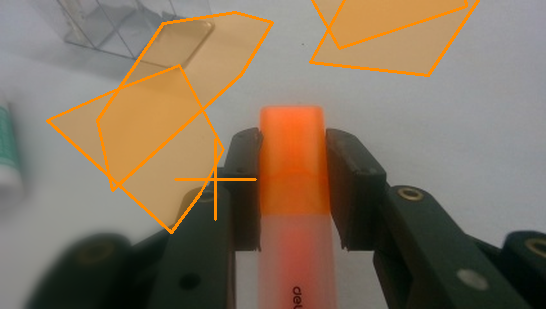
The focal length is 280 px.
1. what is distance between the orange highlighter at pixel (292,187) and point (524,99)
approx. 180mm
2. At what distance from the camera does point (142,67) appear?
approx. 217mm
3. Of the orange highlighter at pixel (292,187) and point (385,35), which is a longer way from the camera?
point (385,35)
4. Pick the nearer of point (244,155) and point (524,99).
point (244,155)
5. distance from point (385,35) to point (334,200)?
approx. 177mm
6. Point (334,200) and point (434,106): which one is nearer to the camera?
point (334,200)
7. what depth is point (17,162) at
approx. 169mm
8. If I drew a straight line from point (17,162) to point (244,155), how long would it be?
approx. 167mm
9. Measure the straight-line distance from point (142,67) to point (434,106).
approx. 212mm
